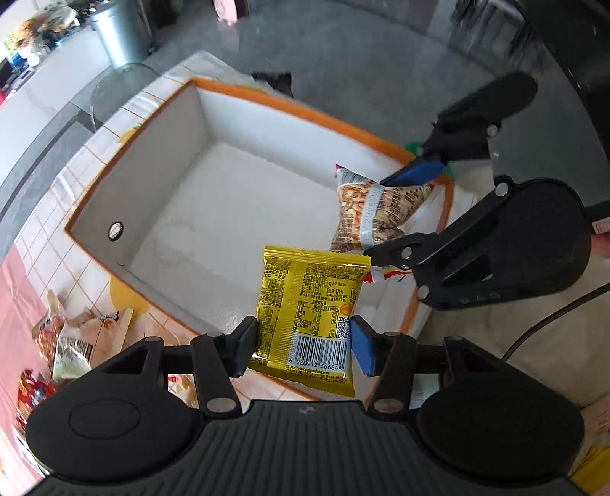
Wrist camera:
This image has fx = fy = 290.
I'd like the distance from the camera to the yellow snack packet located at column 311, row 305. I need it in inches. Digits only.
5.6
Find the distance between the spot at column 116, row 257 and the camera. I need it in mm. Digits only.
269
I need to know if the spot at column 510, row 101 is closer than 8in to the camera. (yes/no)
Yes
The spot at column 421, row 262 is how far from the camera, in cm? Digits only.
13.2
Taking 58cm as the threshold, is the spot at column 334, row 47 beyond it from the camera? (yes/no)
Yes
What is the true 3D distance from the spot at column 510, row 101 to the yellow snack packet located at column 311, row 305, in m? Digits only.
0.153
